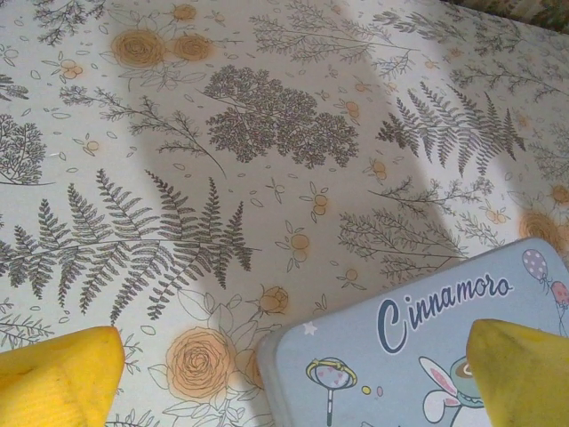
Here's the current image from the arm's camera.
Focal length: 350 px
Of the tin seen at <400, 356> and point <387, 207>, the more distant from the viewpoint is point <387, 207>.
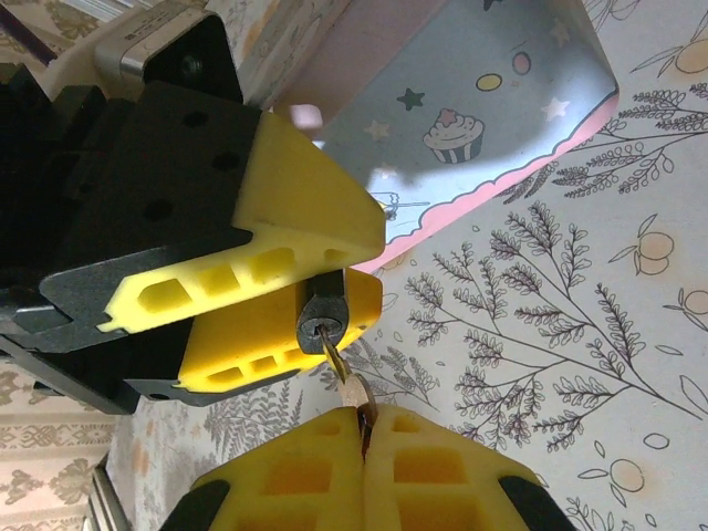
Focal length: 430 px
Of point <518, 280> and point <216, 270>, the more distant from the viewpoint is point <518, 280>.
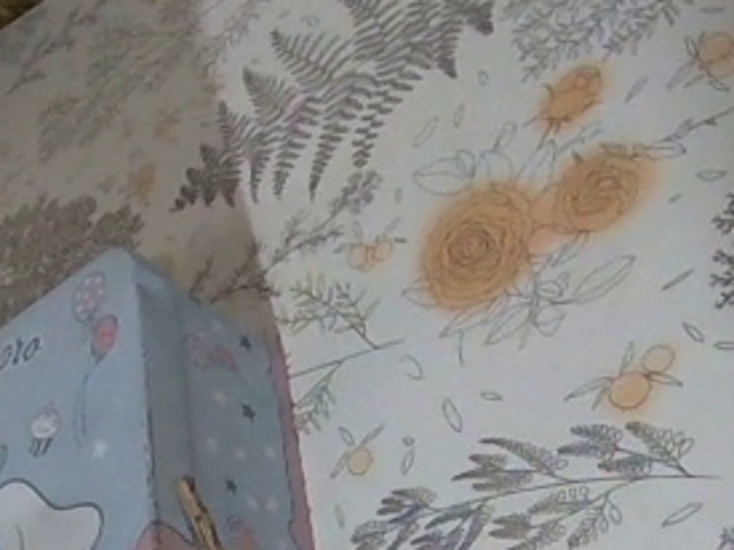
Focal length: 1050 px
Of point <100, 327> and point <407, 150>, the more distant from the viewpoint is point <407, 150>.
